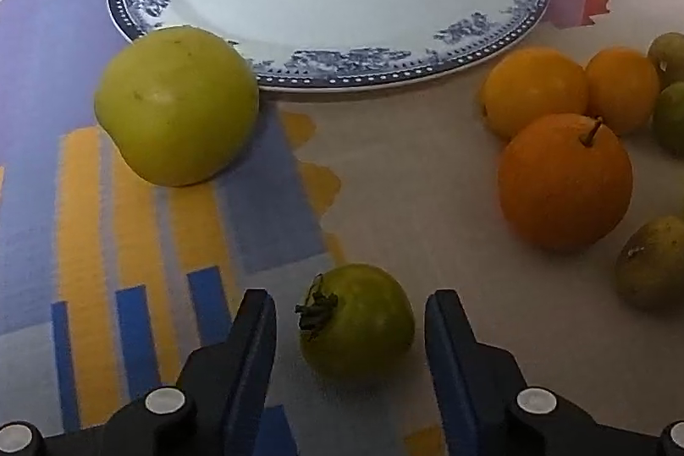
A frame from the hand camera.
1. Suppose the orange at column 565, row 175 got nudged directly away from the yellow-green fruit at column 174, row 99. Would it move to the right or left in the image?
Right.
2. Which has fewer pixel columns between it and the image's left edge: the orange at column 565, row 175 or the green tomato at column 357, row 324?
The green tomato.
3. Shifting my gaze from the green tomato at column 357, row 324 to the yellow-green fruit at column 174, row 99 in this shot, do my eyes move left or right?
Left.
